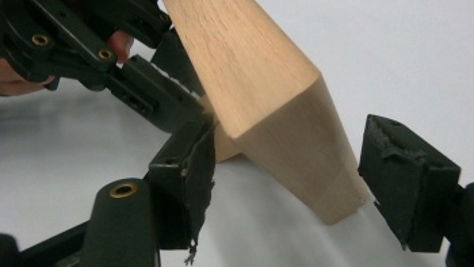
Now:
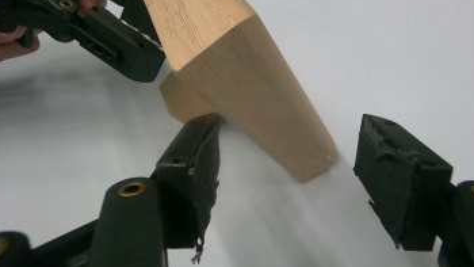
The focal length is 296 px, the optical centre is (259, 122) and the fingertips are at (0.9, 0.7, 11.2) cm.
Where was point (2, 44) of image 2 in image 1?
[20, 81]
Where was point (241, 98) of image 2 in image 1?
[292, 157]
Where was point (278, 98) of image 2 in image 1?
[327, 153]
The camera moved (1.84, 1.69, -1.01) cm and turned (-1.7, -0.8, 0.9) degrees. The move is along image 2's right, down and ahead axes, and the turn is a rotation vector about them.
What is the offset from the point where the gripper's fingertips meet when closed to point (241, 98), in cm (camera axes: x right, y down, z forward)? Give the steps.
In image 1: (292, 157)
Lens distortion: small
Without the rotation = (292, 157) rotated by (1.7, 0.8, -0.9) degrees = (297, 148)
Shift in x = 297 - 241 = 56 px
Pixels from centre = 297 - 259 = 38 px
Depth = (focal length * move right - pixels from centre * move ahead) / shift = (296 * 1.84 - 38 * (-1.01)) / 56 = (544.64 - (-38.38)) / 56 = 583.02 / 56 = 10.4 cm
Right of the camera = (x - centre x) * depth / focal length = (241 - 259) * 10.4 / 296 = -0.6 cm
Down from the camera = (y - centre y) * depth / focal length = (98 - 122) * 10.4 / 296 = -0.8 cm
Offset = (right, down, depth) - fingertips = (-0.6, -0.8, 10.4) - (0.9, 0.7, 11.2) = (-1.5, -1.5, -0.8) cm
Between the fingers? maybe
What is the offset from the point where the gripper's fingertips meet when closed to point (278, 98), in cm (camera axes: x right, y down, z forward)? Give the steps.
In image 1: (327, 153)
Lens distortion: small
Without the rotation = (327, 153) rotated by (1.7, 0.8, -0.9) degrees = (332, 143)
Shift in x = 332 - 278 = 54 px
Pixels from centre = 332 - 259 = 73 px
Depth = (focal length * move right - pixels from centre * move ahead) / shift = (296 * 1.84 - 73 * (-1.01)) / 54 = (544.64 - (-73.73)) / 54 = 618.37 / 54 = 11.5 cm
Right of the camera = (x - centre x) * depth / focal length = (278 - 259) * 11.5 / 296 = 0.7 cm
Down from the camera = (y - centre y) * depth / focal length = (98 - 122) * 11.5 / 296 = -0.9 cm
Offset = (right, down, depth) - fingertips = (0.7, -0.9, 11.5) - (0.9, 0.7, 11.2) = (-0.2, -1.6, 0.3) cm
Between the fingers? maybe
